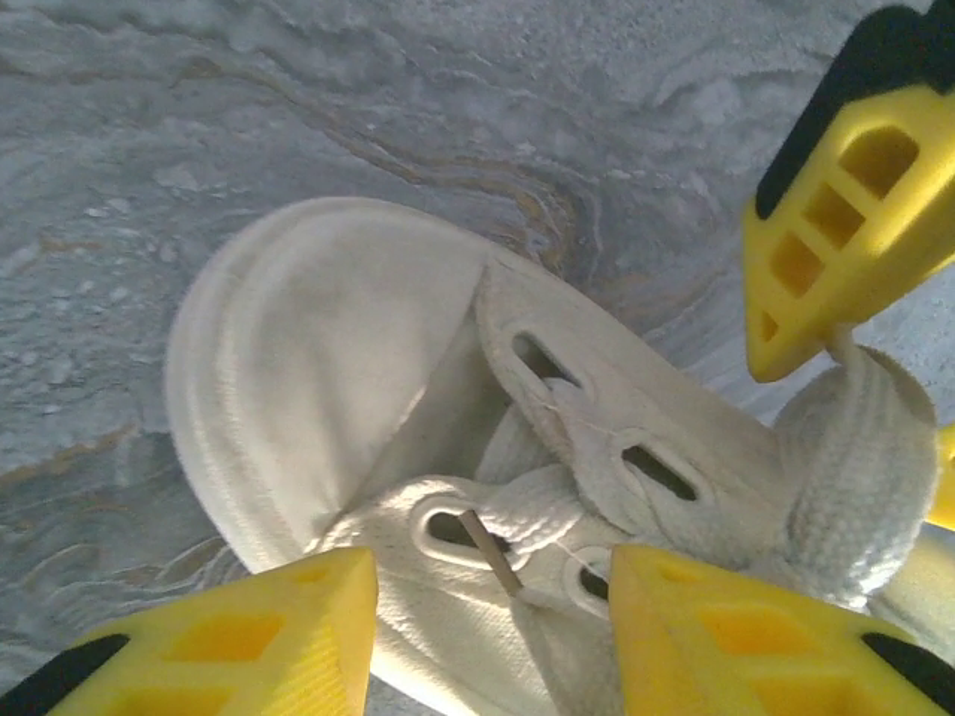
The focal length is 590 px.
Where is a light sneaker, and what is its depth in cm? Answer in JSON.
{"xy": [379, 373], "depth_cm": 11.0}
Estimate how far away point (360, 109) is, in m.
0.176
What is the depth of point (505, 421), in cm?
11.8
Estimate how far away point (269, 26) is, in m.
0.172
